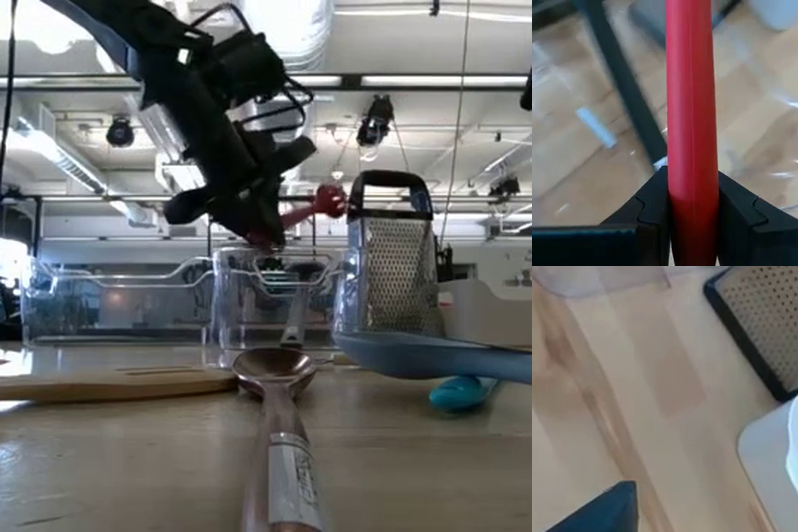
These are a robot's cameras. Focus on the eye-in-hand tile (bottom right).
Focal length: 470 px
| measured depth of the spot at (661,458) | 355 millimeters |
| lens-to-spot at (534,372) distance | 335 millimeters |
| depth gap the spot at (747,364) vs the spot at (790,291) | 62 millimeters |
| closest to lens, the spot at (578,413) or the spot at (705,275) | the spot at (578,413) |
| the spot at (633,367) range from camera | 366 millimeters |
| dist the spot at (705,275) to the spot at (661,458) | 171 millimeters |
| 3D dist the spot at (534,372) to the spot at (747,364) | 181 millimeters |
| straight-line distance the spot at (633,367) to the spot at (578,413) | 58 millimeters |
